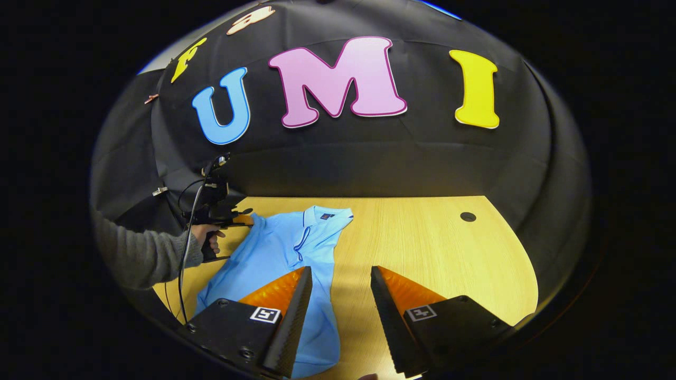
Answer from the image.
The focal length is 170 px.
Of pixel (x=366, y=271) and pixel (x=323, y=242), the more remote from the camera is pixel (x=323, y=242).
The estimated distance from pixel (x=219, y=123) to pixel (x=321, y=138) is 41 centimeters.
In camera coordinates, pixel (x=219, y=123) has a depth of 46 centimeters.
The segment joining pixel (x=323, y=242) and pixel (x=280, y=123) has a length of 42 centimeters.
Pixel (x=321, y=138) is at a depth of 49 centimeters.
